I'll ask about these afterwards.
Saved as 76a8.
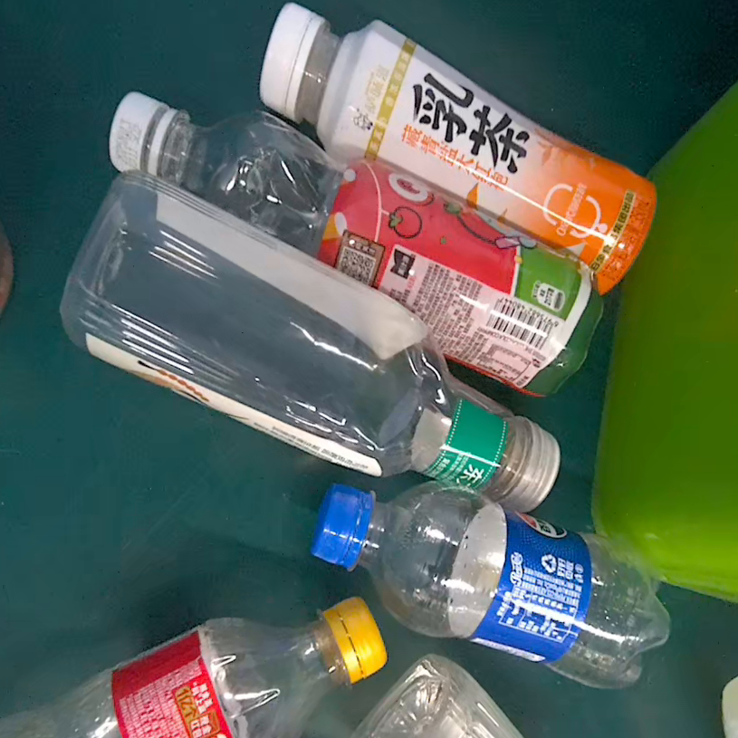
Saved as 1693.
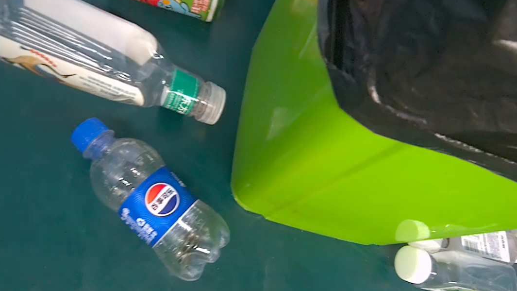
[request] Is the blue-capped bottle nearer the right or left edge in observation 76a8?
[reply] right
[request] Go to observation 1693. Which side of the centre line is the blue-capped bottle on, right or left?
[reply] left
